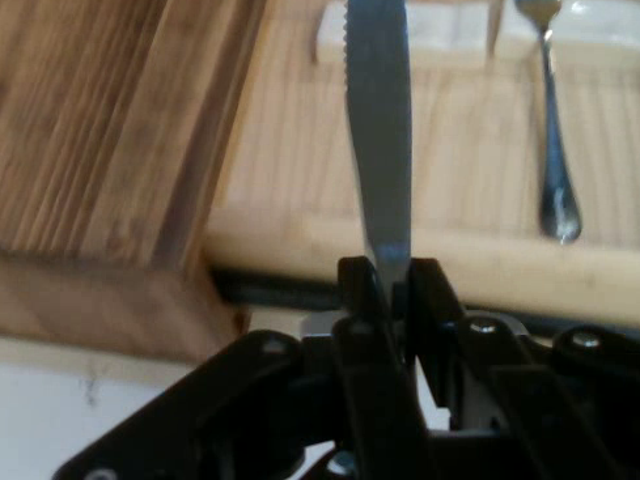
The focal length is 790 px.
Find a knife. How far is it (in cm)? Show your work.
Position in the image: (377, 38)
Edge pixels: (347, 80), (409, 78)
Span in the image = sqrt((409 - 347)^2 + (80 - 78)^2) = 62 px
True span: about 1.3 cm
Depth = focal length * true span / span in the image = 790 * 1.3 / 62 = 16.6 cm
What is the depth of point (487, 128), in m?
0.482
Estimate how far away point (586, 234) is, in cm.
43.8
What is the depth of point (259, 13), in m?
0.420
